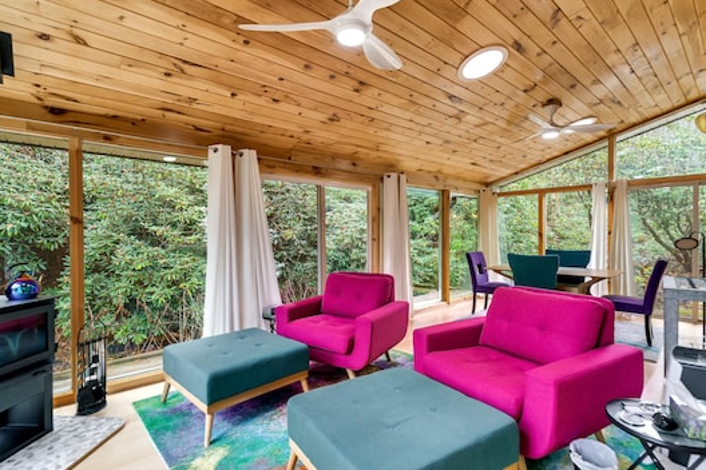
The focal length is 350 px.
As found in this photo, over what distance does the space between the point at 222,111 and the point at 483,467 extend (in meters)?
2.85

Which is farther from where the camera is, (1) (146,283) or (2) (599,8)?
(1) (146,283)

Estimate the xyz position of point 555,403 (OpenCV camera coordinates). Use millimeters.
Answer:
(875, 731, 1522)

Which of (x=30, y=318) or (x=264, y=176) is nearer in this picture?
(x=30, y=318)

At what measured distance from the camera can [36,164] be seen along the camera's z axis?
243 cm

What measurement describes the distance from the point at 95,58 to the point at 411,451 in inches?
103

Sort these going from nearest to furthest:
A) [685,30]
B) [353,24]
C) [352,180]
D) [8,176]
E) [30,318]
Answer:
[353,24], [30,318], [8,176], [685,30], [352,180]

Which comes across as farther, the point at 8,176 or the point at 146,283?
the point at 146,283

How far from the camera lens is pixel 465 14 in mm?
2192

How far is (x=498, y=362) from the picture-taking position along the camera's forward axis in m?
2.04

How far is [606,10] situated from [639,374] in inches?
90.6

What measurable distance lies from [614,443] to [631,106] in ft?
12.5

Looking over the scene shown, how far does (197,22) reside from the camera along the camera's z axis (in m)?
1.92

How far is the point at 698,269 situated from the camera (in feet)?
14.4

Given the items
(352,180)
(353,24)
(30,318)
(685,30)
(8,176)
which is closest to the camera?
(353,24)

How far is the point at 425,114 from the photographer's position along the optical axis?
3.43 m

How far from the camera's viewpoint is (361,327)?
258cm

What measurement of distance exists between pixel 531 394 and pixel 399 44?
220 centimetres

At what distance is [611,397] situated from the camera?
5.81 ft

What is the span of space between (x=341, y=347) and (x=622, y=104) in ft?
13.5

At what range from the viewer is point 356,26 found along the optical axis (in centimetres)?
162

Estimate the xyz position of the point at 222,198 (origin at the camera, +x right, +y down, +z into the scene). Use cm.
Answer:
(-112, -32, 301)

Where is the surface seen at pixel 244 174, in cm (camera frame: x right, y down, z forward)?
(-100, -56, 322)
